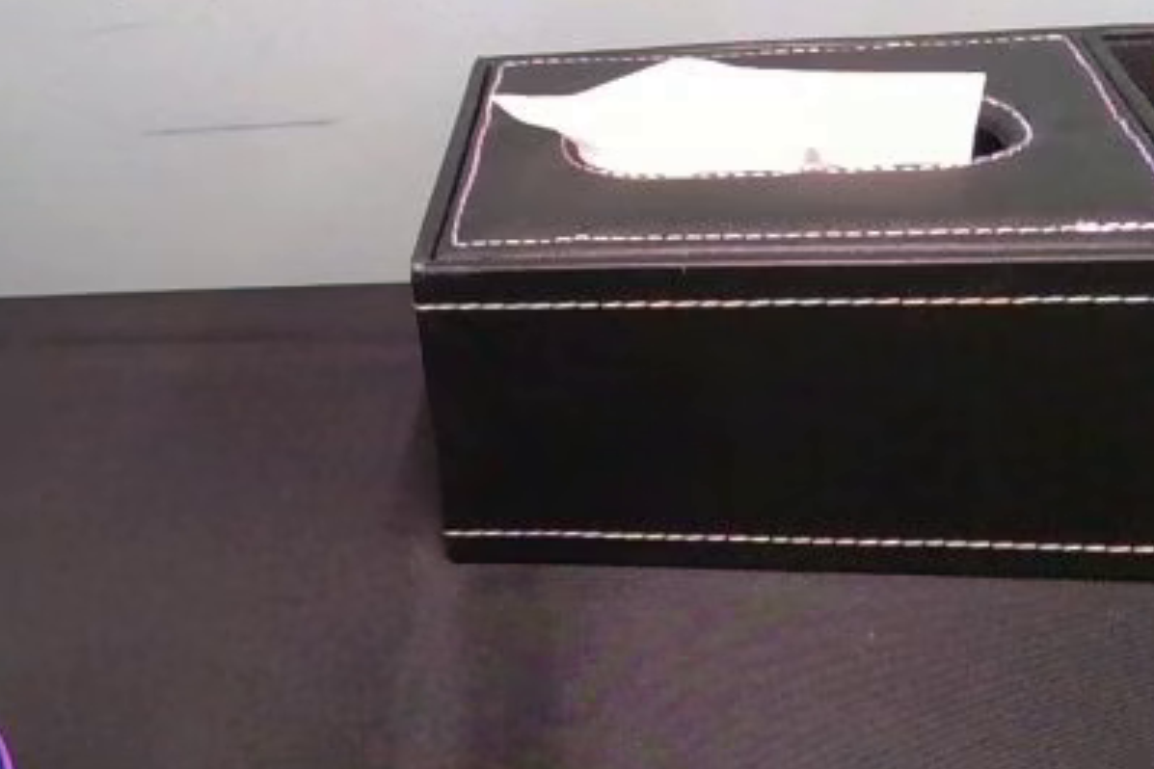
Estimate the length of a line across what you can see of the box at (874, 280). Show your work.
Physical size ≈ 14.6 cm
Edges: (874, 41), (874, 568)
Apparent size = 568 - 41 = 527 px
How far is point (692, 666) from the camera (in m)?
0.287
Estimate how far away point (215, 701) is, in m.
0.297
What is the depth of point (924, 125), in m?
0.267
